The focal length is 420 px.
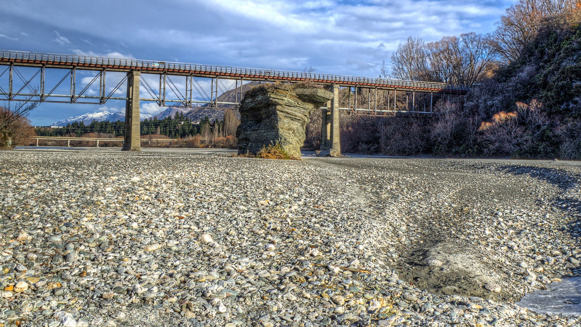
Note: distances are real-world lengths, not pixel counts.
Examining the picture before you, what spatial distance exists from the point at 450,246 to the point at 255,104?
55.6 feet

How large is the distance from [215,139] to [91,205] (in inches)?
2771

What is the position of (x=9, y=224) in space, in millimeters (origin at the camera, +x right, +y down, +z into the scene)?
(-4529, 975, 6918)

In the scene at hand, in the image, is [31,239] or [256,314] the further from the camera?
[31,239]

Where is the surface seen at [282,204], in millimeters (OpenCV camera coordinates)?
(-180, 941, 9731)

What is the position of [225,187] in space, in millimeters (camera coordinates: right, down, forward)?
(-1670, 617, 10908)

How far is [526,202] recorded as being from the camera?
1254 centimetres

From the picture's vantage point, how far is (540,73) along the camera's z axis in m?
46.0

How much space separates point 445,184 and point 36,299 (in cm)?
1409

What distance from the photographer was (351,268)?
21.2 feet

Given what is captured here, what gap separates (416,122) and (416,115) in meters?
1.16

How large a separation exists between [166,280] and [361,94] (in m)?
58.3

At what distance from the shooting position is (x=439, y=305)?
5471 millimetres

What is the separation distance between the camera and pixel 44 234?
6665 millimetres

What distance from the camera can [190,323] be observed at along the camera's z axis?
473 cm

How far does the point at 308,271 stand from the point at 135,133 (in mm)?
35561

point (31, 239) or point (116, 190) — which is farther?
point (116, 190)

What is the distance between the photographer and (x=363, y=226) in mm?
8599

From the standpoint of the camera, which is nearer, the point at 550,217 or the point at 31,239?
the point at 31,239

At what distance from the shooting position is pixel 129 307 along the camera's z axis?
5.00 metres

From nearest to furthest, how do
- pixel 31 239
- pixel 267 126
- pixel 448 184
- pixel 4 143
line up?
1. pixel 31 239
2. pixel 448 184
3. pixel 267 126
4. pixel 4 143

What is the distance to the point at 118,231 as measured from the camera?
706 cm

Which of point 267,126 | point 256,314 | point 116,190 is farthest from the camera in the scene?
point 267,126
